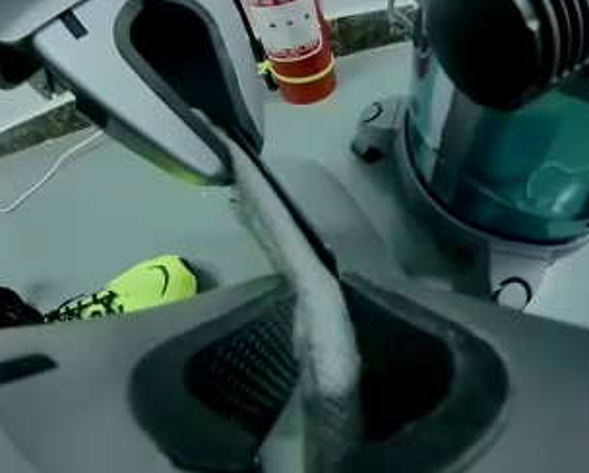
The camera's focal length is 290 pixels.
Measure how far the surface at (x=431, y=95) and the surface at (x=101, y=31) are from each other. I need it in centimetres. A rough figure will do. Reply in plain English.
The surface at (x=101, y=31) lies at a distance from the surface at (x=431, y=95) of about 26 cm.

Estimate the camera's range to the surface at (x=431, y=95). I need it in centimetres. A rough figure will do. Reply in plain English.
As far as I can tell, the surface at (x=431, y=95) is 23 cm from the camera.

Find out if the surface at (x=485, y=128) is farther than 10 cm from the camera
Yep

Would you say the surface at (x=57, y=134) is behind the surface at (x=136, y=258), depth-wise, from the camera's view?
Yep

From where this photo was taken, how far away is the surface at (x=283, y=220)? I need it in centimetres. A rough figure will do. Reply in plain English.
The surface at (x=283, y=220) appears at a camera distance of 13 cm.

